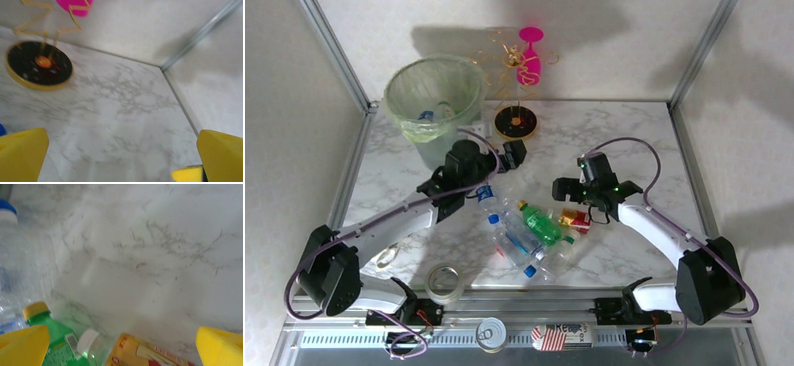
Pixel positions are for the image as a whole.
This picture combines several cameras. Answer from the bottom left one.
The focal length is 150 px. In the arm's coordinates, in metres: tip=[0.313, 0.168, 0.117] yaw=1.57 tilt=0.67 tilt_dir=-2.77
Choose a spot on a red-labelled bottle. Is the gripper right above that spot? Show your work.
Red-labelled bottle: at (152, 356)
Spot straight below the gripper: (145, 318)
Error right in the picture: about 0.012 m
Error up in the picture: about -0.031 m
Picture right, in the arm's axes = (cos(yaw), sin(yaw)) = (cos(1.57), sin(1.57)) = (0.001, 1.000)
Picture up, in the arm's axes = (-sin(yaw), cos(yaw)) = (-1.000, 0.001)
Move = error right * picture right + error up * picture up = 0.012 * (0.001, 1.000) + (-0.031) * (-1.000, 0.001) = (0.031, 0.012) m
Target = tip + move = (0.313, 0.168) + (0.031, 0.012) = (0.344, 0.180) m
Distance to move = sqrt(0.031^2 + 0.012^2) = 0.033 m
Lined up (within 0.02 m)? 0.033 >= 0.02, so no
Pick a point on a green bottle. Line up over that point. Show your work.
Green bottle: at (57, 337)
Spot straight below the gripper: (145, 318)
Error right in the picture: about -0.097 m
Error up in the picture: about -0.021 m
Picture right, in the arm's axes = (cos(yaw), sin(yaw)) = (cos(1.57), sin(1.57)) = (0.001, 1.000)
Picture up, in the arm's axes = (-sin(yaw), cos(yaw)) = (-1.000, 0.001)
Move = error right * picture right + error up * picture up = -0.097 * (0.001, 1.000) + (-0.021) * (-1.000, 0.001) = (0.021, -0.097) m
Target = tip + move = (0.313, 0.168) + (0.021, -0.097) = (0.334, 0.071) m
Distance to move = sqrt(0.021^2 + (-0.097)^2) = 0.099 m
Already lined up (within 0.02 m)? 0.099 >= 0.02, so no
